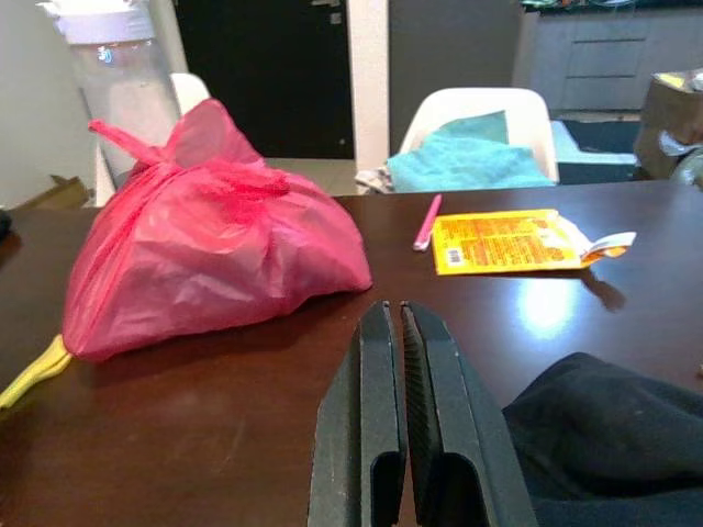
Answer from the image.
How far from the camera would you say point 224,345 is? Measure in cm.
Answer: About 32 centimetres.
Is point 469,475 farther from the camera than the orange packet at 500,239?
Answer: No.
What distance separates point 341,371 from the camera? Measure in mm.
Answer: About 82 millimetres.
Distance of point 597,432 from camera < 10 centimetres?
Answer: No.
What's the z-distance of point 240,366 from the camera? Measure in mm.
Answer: About 301 millimetres.
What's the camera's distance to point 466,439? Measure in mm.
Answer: About 68 millimetres.
